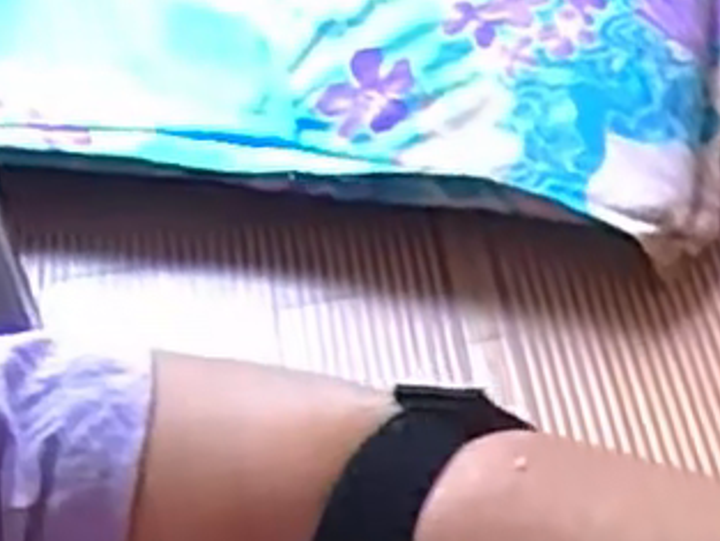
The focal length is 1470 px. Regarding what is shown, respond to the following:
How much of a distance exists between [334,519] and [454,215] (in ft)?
2.203

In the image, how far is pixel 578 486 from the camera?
273mm

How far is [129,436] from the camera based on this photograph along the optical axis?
0.294 metres

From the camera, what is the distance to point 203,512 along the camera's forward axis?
0.285m

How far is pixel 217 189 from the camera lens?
0.973 meters

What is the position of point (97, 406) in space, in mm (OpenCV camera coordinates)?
(-52, 27, 297)

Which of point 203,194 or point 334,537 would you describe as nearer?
point 334,537

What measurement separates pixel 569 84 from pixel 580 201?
0.086 m

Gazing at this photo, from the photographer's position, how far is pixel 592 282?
36.61 inches

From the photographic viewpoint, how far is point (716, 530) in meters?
0.264

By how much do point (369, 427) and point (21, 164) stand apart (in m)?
0.736

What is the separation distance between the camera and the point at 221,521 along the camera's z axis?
0.284m

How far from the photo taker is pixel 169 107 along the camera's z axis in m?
1.068

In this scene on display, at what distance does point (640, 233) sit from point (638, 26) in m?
0.157

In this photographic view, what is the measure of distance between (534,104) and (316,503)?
27.45 inches

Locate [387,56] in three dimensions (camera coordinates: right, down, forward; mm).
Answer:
(19, -144, 982)

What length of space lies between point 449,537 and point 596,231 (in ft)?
2.206

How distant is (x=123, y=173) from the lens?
98.2cm

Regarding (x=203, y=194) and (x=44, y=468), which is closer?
(x=44, y=468)

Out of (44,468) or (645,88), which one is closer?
(44,468)

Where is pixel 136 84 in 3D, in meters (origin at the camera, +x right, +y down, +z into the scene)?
(-0.163, -0.137, 1.082)
